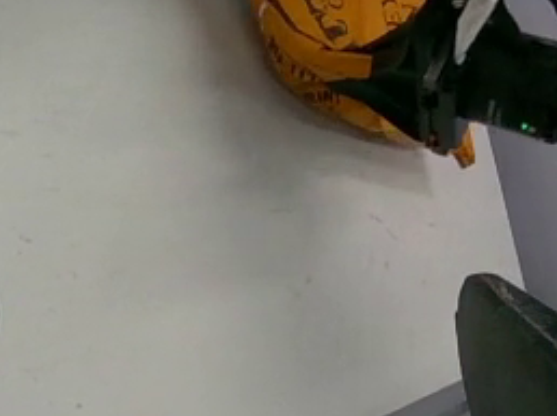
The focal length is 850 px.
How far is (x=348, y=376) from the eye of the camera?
59.1 centimetres

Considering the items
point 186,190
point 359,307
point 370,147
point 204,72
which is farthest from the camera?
point 370,147

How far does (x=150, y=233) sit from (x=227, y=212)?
0.07 metres

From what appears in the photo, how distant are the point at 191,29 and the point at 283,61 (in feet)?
0.23

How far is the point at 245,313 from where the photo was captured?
0.52 m

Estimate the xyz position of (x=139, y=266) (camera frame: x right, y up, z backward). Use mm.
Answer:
(-77, -32, -467)

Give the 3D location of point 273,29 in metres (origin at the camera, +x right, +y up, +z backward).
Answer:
(-0.004, 0.118, -0.558)

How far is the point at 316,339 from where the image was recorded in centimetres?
57.1

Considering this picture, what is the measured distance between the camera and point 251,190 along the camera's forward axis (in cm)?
55.2

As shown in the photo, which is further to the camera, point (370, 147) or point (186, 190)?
point (370, 147)

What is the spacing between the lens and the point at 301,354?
55.6cm

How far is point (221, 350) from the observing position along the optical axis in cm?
50.2

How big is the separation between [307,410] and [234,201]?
14.4cm

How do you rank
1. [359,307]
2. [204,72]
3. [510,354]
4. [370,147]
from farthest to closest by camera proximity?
1. [370,147]
2. [359,307]
3. [204,72]
4. [510,354]

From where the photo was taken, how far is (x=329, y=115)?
24.92 inches

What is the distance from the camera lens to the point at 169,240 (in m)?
0.49

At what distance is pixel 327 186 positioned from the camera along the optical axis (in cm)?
61.5

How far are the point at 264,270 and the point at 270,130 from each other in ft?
0.33

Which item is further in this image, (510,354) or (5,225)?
(5,225)

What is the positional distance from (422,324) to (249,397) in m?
0.21

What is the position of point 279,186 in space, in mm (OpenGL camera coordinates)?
(0, 15, -573)

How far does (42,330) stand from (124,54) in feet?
0.56

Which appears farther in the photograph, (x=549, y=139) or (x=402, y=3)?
(x=402, y=3)
